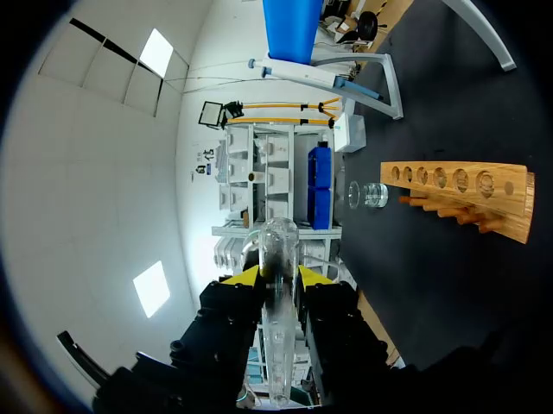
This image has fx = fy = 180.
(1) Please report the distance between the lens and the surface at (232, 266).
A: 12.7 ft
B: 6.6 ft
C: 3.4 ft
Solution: B
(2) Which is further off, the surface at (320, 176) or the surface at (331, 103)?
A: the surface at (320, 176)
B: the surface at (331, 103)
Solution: B
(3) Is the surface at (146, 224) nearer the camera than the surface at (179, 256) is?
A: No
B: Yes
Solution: B
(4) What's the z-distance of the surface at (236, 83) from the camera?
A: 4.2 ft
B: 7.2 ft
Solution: B
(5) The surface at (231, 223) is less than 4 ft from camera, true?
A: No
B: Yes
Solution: A
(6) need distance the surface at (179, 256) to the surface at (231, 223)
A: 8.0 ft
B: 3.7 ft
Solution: B
